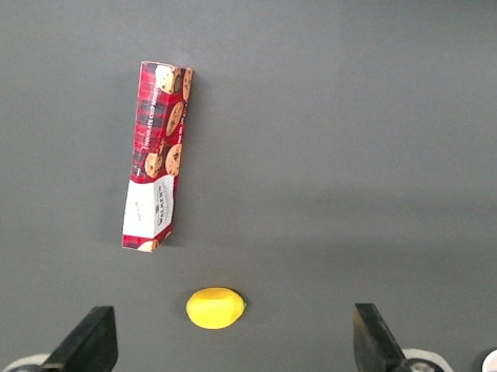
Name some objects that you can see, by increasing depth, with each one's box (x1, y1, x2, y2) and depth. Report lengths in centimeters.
1. red cookie box: [122, 62, 193, 251], 46.3 cm
2. yellow lemon: [186, 287, 246, 329], 56.3 cm

